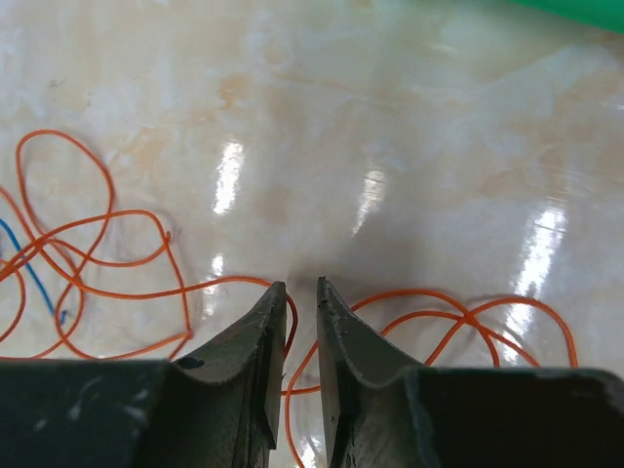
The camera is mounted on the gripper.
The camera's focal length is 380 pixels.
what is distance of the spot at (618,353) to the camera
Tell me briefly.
Looking through the camera, the spot at (618,353) is about 125mm away.
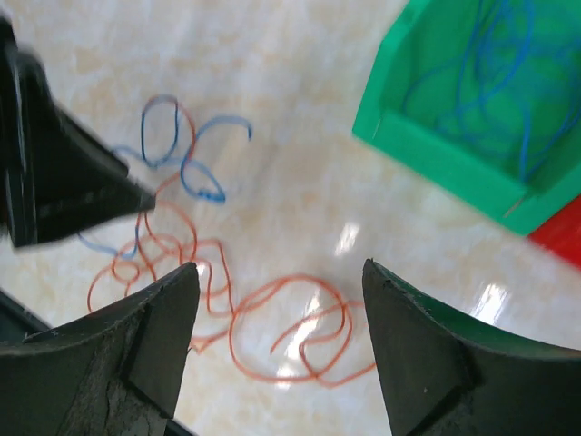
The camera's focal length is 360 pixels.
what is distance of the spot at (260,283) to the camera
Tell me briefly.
Looking through the camera, the spot at (260,283) is about 275mm away.
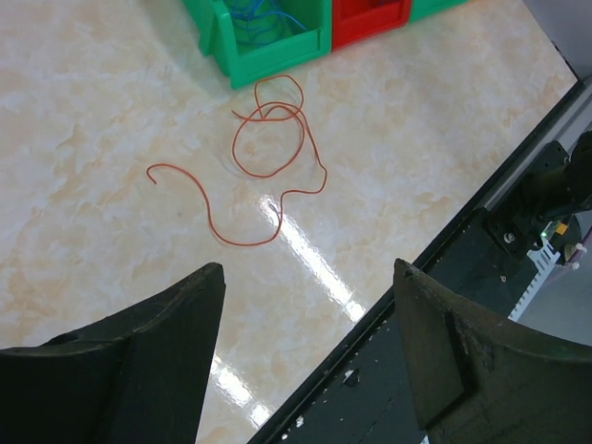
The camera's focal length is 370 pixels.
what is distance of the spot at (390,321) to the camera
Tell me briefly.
Looking through the camera, the spot at (390,321) is about 395mm away.
